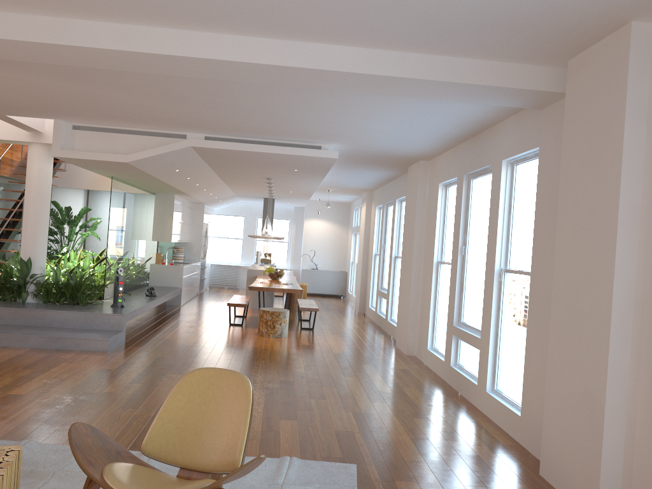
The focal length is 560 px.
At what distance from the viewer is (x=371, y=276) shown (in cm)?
1193

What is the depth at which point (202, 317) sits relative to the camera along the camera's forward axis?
1012 cm

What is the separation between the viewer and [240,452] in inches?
107

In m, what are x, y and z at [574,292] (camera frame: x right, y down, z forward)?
(1.55, 0.30, 3.53)

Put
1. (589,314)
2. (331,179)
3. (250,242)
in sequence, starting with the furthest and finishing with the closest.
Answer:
(250,242)
(331,179)
(589,314)

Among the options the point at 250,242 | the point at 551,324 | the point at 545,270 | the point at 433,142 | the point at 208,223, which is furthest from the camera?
the point at 250,242

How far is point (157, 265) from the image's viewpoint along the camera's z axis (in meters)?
11.5

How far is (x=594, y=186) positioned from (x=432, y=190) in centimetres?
419

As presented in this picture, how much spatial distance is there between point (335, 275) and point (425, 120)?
10790 mm

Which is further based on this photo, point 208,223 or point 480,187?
point 208,223

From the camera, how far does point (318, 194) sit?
1418 cm

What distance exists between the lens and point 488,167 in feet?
18.4

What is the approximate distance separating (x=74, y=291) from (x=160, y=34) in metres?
5.14

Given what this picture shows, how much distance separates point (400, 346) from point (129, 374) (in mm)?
3955

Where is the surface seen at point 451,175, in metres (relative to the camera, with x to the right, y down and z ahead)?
(1.49, -0.82, 6.74)

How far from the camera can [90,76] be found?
4.69 metres

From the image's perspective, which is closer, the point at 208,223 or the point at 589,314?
the point at 589,314

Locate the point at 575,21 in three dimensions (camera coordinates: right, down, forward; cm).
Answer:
(141, -126, 319)

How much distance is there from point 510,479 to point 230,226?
1393cm

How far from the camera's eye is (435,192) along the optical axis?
7359mm

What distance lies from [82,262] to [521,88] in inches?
296

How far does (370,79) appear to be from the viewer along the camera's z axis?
398 centimetres

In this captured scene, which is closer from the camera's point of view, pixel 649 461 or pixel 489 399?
pixel 649 461
